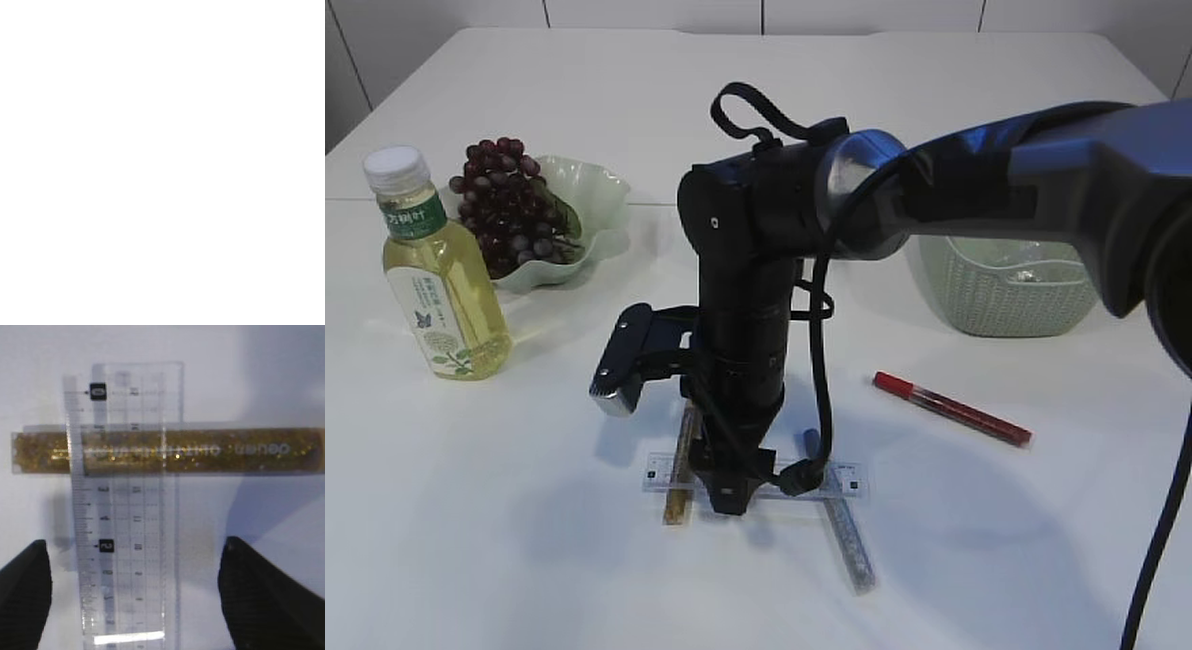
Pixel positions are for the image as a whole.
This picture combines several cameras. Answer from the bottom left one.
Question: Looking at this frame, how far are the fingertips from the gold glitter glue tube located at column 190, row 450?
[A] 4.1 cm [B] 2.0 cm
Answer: [A] 4.1 cm

